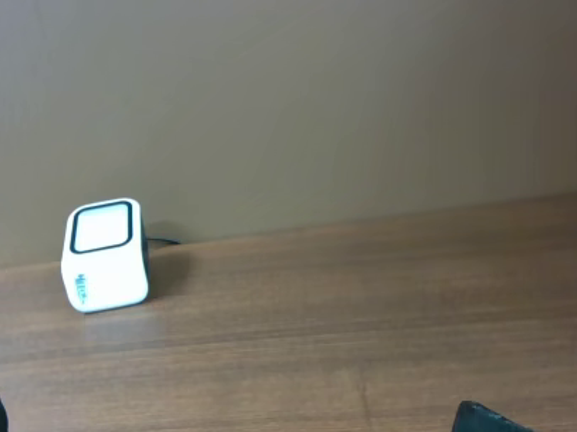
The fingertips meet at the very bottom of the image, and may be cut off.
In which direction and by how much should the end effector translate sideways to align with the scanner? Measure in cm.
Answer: Looks like 13.6 cm to the left.
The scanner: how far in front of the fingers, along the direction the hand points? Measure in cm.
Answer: Close to 38.0 cm.
